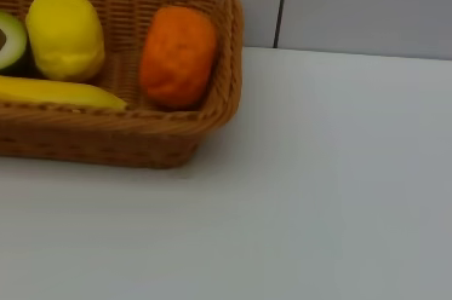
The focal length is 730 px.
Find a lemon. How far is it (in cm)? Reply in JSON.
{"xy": [63, 22], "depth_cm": 55.1}
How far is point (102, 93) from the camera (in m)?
0.55
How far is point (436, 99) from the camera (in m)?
0.64
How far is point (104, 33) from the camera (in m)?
0.63
